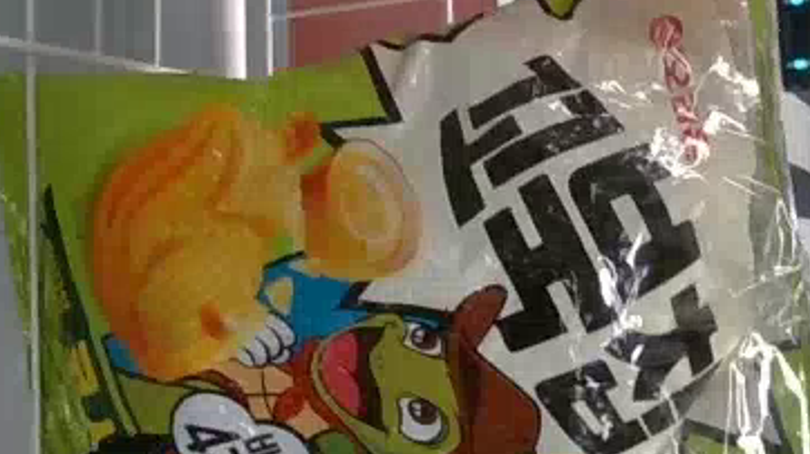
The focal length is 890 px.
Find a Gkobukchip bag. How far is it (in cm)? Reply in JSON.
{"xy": [453, 280], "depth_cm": 23.3}
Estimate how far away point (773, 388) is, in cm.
23.8
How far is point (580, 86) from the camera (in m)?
0.242
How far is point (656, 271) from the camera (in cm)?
23.0
